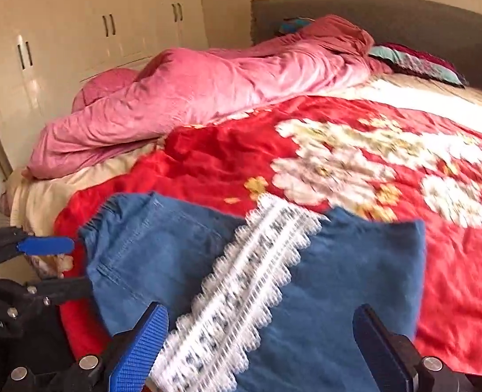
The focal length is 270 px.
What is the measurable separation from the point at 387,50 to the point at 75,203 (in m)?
1.752

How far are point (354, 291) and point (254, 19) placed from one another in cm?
261.3

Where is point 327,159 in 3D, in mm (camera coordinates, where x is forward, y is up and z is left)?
(397, 57, -130)

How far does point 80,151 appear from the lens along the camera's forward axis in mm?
589

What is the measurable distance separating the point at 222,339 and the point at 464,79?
1972mm

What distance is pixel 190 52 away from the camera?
24.31 inches

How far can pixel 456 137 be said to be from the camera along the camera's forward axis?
1.499ft

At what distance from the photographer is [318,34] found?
4.682 feet

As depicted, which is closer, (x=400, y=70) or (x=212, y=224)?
(x=212, y=224)

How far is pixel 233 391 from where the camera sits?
0.152 meters

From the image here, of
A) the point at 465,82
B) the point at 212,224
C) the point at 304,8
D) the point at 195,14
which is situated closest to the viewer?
the point at 212,224

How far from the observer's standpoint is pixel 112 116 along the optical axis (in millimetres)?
563

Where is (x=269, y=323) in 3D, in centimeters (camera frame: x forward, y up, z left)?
(18.6, -9.5, -2.1)

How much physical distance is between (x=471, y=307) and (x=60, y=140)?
0.792 m

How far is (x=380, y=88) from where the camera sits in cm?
90.6

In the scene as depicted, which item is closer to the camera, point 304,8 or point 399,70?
point 399,70

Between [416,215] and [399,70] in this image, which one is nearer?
[416,215]

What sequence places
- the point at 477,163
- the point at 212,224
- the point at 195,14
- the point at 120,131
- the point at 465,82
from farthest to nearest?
the point at 195,14
the point at 465,82
the point at 120,131
the point at 477,163
the point at 212,224

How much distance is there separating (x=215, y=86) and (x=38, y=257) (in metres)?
0.536

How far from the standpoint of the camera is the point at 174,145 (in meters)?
0.525

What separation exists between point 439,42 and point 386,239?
2.020 meters

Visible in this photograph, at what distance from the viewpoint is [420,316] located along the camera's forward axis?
0.555 ft

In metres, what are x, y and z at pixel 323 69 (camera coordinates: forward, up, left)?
(0.909, 0.484, -0.297)
